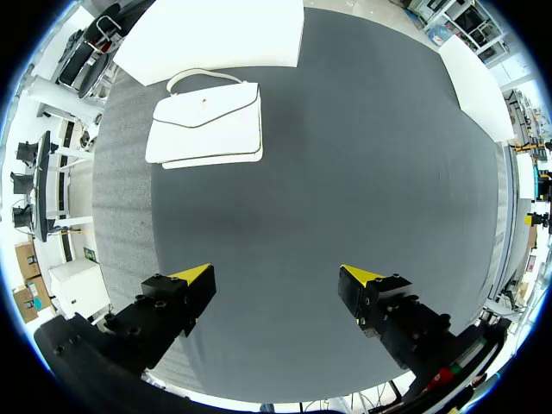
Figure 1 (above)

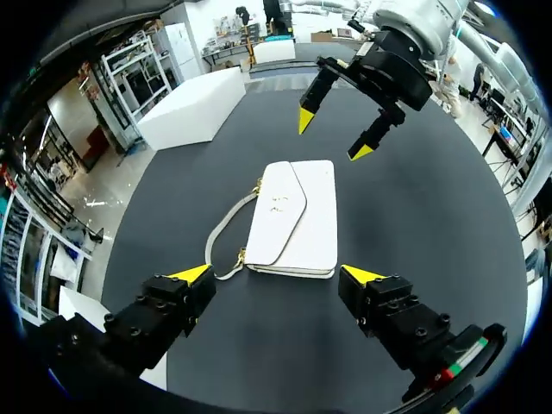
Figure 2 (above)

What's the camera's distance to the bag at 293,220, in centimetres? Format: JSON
{"result_cm": 27.3}

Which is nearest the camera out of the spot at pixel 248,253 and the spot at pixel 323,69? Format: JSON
{"result": "spot at pixel 323,69"}

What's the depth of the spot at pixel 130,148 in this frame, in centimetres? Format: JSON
{"result_cm": 272.3}

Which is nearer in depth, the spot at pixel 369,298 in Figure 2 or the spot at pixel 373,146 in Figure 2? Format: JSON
{"result": "spot at pixel 369,298 in Figure 2"}

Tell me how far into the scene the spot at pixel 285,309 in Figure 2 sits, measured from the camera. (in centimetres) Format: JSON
{"result_cm": 25.4}

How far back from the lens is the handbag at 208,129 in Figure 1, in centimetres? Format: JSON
{"result_cm": 24.7}

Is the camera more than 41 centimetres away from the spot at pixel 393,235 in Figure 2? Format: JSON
{"result": false}

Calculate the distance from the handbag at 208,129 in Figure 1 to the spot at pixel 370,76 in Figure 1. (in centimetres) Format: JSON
{"result_cm": 37.6}

